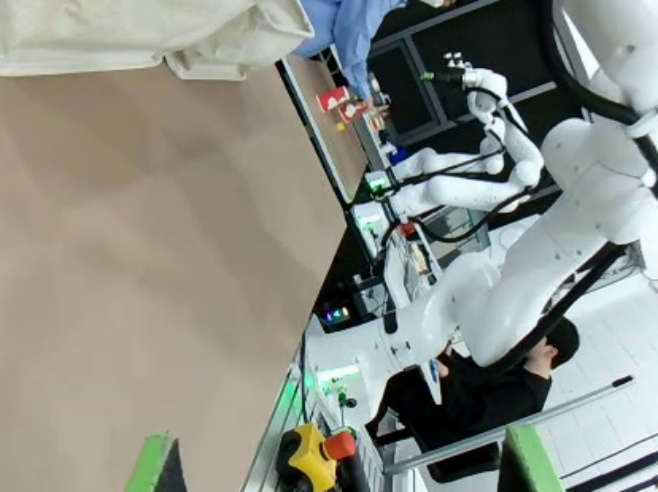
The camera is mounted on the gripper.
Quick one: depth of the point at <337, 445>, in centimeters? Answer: 77.7 centimeters
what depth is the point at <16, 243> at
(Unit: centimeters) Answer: 27.2 centimeters
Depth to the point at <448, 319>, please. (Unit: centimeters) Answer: 100.2 centimeters
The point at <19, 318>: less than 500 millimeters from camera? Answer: Yes
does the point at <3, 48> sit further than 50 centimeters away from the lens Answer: No
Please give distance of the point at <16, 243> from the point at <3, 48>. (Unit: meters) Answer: 0.121 meters
